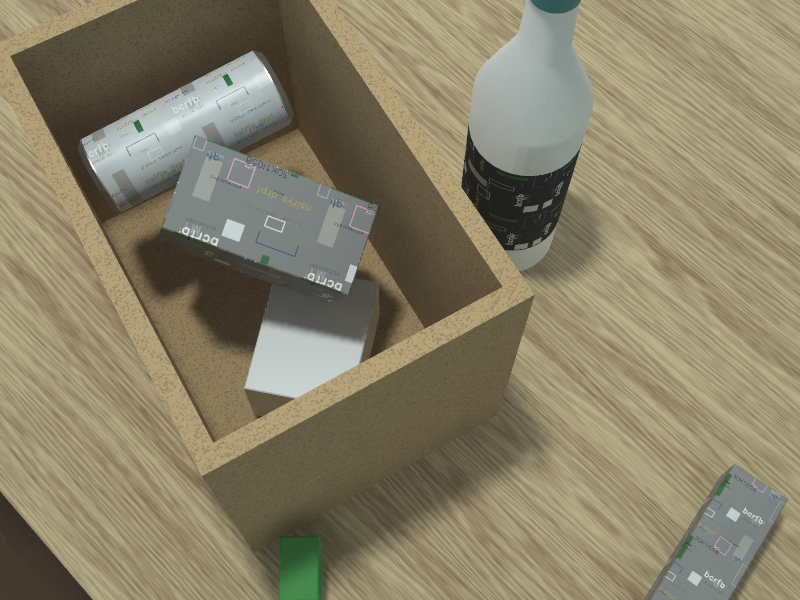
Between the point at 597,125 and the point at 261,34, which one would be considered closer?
the point at 261,34

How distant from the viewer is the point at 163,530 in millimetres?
745

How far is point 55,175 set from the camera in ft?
1.985

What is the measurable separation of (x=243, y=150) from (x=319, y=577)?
348 millimetres

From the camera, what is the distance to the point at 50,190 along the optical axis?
851 millimetres

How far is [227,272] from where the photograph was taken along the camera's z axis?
2.691 ft

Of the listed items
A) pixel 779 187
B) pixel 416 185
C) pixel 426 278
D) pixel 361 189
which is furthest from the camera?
pixel 779 187

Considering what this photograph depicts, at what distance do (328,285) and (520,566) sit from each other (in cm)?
24.2

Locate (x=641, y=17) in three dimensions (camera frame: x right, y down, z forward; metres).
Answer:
(0.209, -0.244, 0.921)

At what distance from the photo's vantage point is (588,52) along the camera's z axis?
90.7cm

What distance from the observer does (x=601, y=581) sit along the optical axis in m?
0.733

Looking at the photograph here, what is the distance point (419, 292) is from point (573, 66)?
20.8 centimetres

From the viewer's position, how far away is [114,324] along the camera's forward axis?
806 mm

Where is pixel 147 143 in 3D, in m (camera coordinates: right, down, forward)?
(-0.159, -0.099, 0.673)

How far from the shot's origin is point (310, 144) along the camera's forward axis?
0.859 meters

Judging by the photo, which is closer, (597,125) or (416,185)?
(416,185)

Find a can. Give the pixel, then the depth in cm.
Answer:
[173,124], 67.5 cm

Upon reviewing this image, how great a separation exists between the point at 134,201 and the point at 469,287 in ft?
0.746
